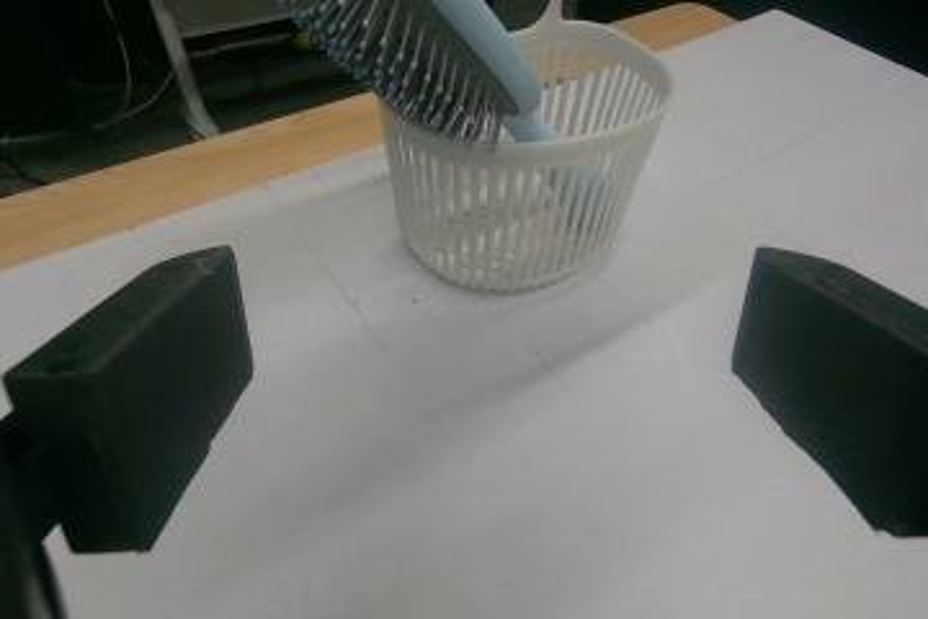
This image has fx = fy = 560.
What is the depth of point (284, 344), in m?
0.267
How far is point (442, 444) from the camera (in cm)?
23.5
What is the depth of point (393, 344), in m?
0.269
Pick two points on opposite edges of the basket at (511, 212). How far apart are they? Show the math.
Physical size ≈ 14.9 cm
Edges: (403, 233), (668, 75)
Size in pixels = √((668 - 403)² + (233 - 75)²) = 309 px
